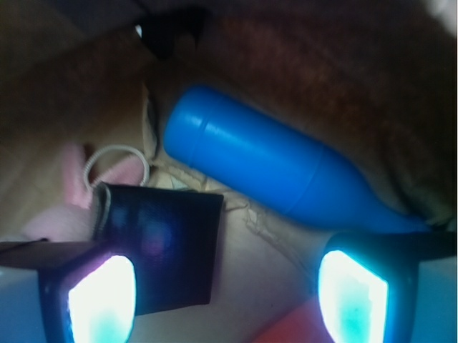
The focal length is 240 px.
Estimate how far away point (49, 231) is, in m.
0.079
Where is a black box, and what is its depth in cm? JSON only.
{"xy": [161, 246], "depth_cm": 7.9}
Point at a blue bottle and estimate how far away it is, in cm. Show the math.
Position in the image: (279, 172)
Edge pixels: (279, 211), (315, 141)
Span in the image = sqrt((315 - 279)^2 + (211 - 141)^2) = 79 px
Real span: about 2.9 cm
Distance from the camera = focal length * real span / span in the image = 240 * 2.9 / 79 = 8.8 cm
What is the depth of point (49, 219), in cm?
8.3
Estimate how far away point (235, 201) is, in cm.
10.7
